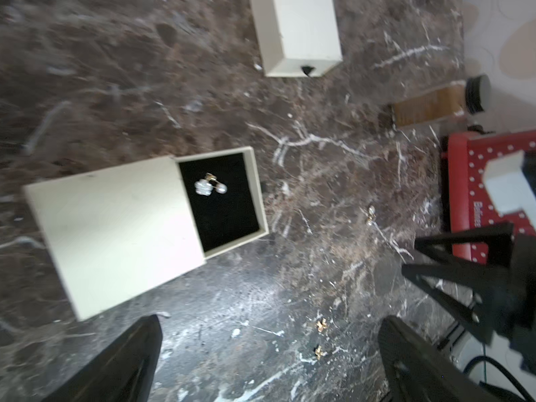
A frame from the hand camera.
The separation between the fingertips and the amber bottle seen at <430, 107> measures 35.3 cm.
